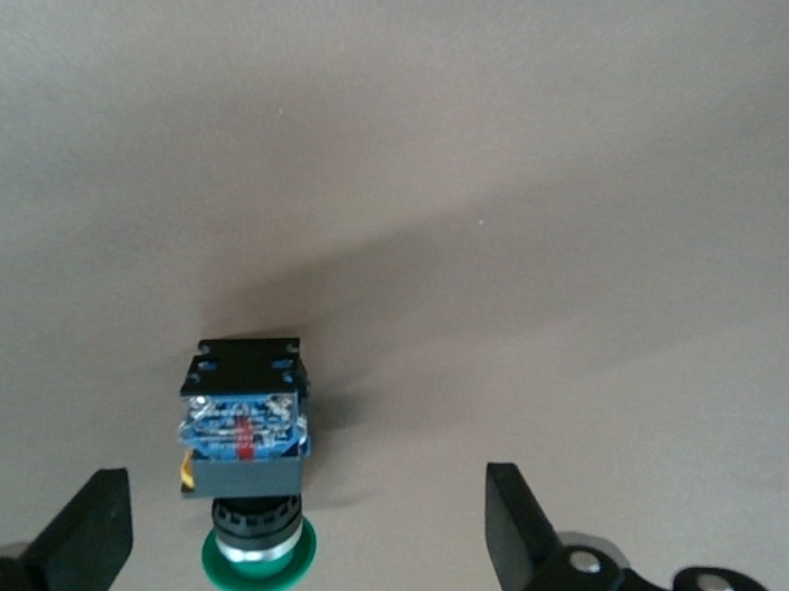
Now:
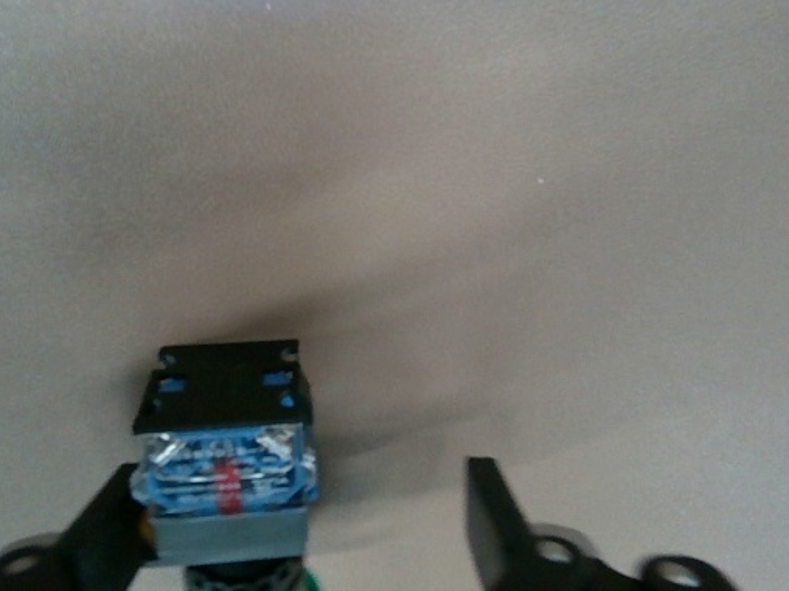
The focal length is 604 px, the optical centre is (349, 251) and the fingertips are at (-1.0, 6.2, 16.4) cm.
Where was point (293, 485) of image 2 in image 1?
[290, 439]
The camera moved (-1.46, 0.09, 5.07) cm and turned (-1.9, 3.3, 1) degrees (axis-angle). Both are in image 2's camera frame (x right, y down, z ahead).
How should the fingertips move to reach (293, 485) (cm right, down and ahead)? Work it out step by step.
Match in image 1: (290, 439)
Lens distortion: small
With the camera's turn undone = (290, 439) rotated by (1.9, -3.3, -1) degrees = (259, 420)
Shift in y = 420 - 485 = -65 px
Pixels from centre = 420 - 251 = 169 px
Depth = (focal length · move down - pixels from centre · move ahead) / shift = (604 · 0.09 - 169 · 5.07) / (-65) = (54.36 - 856.83) / (-65) = -802.47 / (-65) = 12.3 cm
Right of the camera = (x - centre x) · depth / focal length = (293 - 349) · 12.3 / 604 = -1.1 cm
Down from the camera = (y - centre y) · depth / focal length = (485 - 251) · 12.3 / 604 = 4.8 cm
Offset = (right, down, depth) - fingertips = (-1.1, 4.8, 12.3) - (-1.0, 6.2, 16.4) = (-0.1, -1.4, -4.1) cm
Would the fingertips close on that exact spot? maybe
